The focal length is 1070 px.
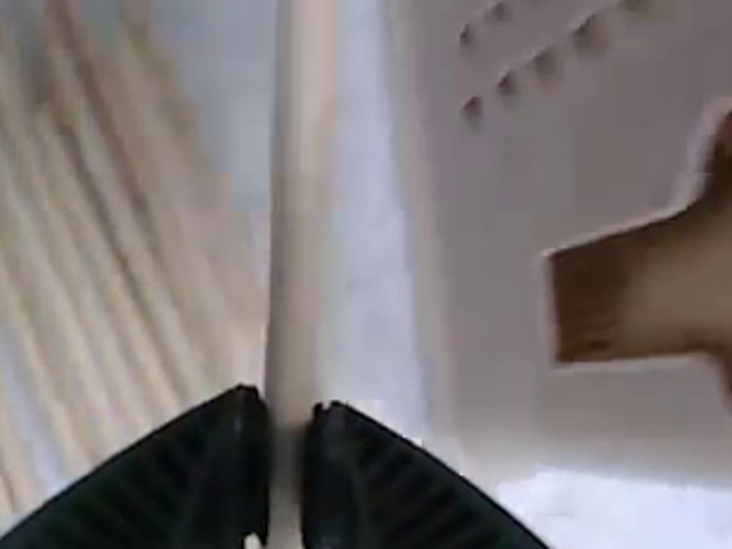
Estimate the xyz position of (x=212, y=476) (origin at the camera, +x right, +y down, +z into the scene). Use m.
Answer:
(-0.016, 0.022, 0.115)

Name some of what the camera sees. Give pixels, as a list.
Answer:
- single chopstick [306,13]

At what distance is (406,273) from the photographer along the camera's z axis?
290 millimetres

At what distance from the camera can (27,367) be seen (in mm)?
251

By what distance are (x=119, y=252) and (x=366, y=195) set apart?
0.222 ft

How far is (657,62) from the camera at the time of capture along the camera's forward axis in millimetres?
188

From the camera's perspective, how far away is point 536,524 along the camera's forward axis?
0.299 m

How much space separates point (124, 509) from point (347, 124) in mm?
193

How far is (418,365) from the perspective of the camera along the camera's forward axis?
0.288 meters

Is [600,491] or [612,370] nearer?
[612,370]

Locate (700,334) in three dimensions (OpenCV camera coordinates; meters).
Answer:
(0.060, 0.011, 0.199)

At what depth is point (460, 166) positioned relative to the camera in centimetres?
26.1

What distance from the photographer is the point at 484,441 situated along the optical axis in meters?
0.266

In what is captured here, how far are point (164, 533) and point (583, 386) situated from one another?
135 mm

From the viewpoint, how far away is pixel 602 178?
207 millimetres

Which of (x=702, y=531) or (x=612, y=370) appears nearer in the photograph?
(x=612, y=370)

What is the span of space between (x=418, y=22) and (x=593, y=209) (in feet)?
0.284
